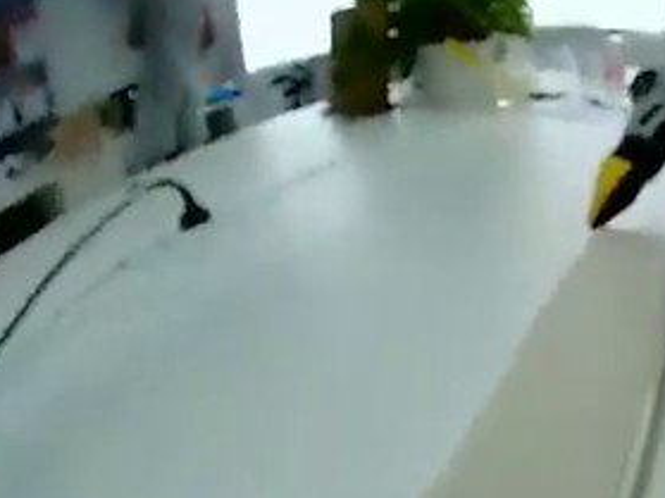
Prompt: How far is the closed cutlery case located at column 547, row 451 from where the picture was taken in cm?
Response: 13.2 centimeters

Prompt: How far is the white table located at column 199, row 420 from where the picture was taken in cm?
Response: 22.8 centimeters

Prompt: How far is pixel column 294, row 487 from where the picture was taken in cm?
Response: 17.4 centimeters

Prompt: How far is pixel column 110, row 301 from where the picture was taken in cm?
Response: 41.0 centimeters

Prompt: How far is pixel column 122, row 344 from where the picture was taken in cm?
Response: 32.7 centimeters

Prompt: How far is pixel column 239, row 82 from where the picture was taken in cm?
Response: 419.7 centimeters

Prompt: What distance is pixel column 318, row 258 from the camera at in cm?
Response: 36.7 centimeters

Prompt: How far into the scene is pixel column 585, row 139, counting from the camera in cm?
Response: 57.7 centimeters

